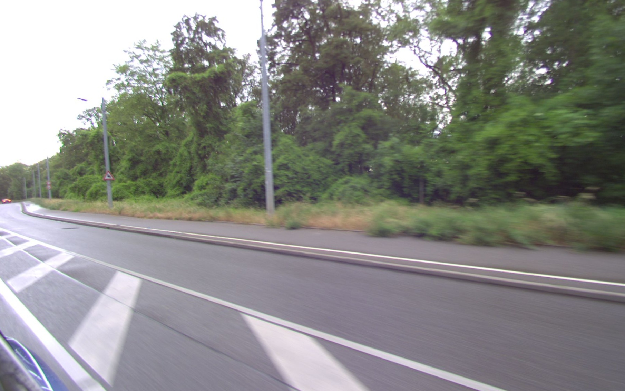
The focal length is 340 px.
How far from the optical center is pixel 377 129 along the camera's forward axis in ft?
61.3

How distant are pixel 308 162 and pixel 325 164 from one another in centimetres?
89

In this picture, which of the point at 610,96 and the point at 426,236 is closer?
the point at 426,236

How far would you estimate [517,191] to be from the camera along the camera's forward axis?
1142 cm

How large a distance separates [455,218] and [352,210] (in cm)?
459

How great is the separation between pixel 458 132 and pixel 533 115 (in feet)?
11.3

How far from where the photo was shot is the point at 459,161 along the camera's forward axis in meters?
12.7

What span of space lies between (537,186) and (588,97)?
3.11 meters

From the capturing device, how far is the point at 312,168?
1765 cm

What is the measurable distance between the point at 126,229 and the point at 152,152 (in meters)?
21.8

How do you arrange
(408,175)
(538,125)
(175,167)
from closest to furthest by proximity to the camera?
(538,125) → (408,175) → (175,167)

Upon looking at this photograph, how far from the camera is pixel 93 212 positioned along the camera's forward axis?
2851 centimetres

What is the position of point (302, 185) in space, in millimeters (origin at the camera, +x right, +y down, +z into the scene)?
(-524, -502, 17358)

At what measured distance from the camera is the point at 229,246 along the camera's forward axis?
10199mm

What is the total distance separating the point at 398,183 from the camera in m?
15.7

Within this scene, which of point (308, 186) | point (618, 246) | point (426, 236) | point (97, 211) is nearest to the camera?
point (618, 246)

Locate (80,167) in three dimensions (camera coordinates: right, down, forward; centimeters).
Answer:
(-4147, -496, 6131)

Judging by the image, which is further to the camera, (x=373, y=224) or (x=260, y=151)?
(x=260, y=151)

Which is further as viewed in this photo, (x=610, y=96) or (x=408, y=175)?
(x=408, y=175)

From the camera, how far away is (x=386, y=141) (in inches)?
615

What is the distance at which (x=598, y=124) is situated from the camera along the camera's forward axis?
10746mm

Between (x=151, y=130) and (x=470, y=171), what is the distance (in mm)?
33452

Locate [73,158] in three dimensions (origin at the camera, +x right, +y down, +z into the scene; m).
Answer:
(-48.10, -7.25, 69.03)
